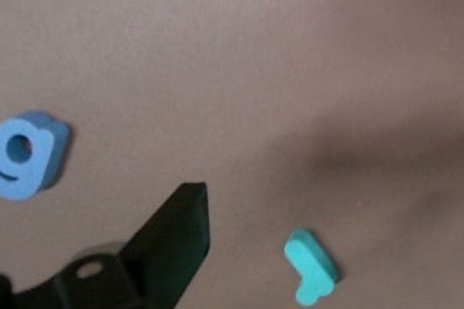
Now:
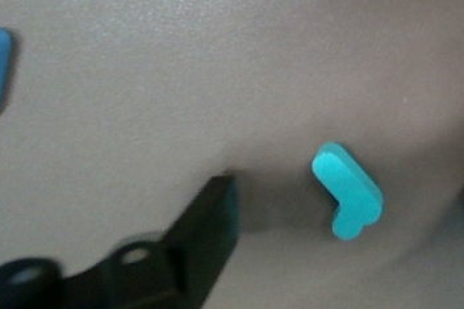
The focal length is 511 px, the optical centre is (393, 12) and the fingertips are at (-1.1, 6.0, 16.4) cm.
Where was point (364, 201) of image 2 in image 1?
[322, 280]
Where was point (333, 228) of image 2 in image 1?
[296, 296]
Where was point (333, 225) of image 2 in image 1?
[296, 294]
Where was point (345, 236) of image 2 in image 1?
[305, 302]
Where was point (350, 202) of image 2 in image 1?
[311, 279]
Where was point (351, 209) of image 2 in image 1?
[311, 284]
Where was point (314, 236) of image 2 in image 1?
[282, 299]
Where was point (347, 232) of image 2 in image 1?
[307, 300]
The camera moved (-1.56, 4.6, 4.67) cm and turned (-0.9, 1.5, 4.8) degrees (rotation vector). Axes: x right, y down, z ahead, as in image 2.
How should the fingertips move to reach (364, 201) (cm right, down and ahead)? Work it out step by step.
Match in image 1: (322, 280)
Lens distortion: small
With the camera's turn undone = (322, 280) rotated by (0.9, -1.5, -4.8) degrees = (331, 276)
Parallax in y = 276 − 201 = 75 px
Pixels from centre = 276 − 12 = 264 px
Depth = (focal length × move down − pixels from centre × move ahead) / parallax = (511 × 4.6 − 264 × 4.67) / 75 = (2350.6 − 1232.88) / 75 = 1117.72 / 75 = 14.9 cm
Right of the camera = (x − centre x) × depth / focal length = (364 − 393) × 14.9 / 511 = -0.8 cm
Down from the camera = (y − centre y) × depth / focal length = (201 − 12) × 14.9 / 511 = 5.5 cm
Offset = (right, down, depth) − fingertips = (-0.8, 5.5, 14.9) − (-1.1, 6.0, 16.4) = (0.3, -0.5, -1.5) cm
Would closing now pinch that exact spot? yes
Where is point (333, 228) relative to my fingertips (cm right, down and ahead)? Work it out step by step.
Match in image 1: (296, 296)
Lens distortion: small
With the camera's turn undone = (296, 296) rotated by (0.9, -1.5, -4.8) degrees = (307, 295)
Parallax in y = 295 − 228 = 67 px
Pixels from centre = 295 − 12 = 283 px
Depth = (focal length × move down − pixels from centre × move ahead) / parallax = (511 × 4.6 − 283 × 4.67) / 67 = (2350.6 − 1321.61) / 67 = 1028.99 / 67 = 15.4 cm
Right of the camera = (x − centre x) × depth / focal length = (333 − 393) × 15.4 / 511 = -1.8 cm
Down from the camera = (y − centre y) × depth / focal length = (228 − 12) × 15.4 / 511 = 6.5 cm
Offset = (right, down, depth) − fingertips = (-1.8, 6.5, 15.4) − (-1.1, 6.0, 16.4) = (-0.7, 0.5, -1.0) cm
Would closing now pinch that exact spot? yes
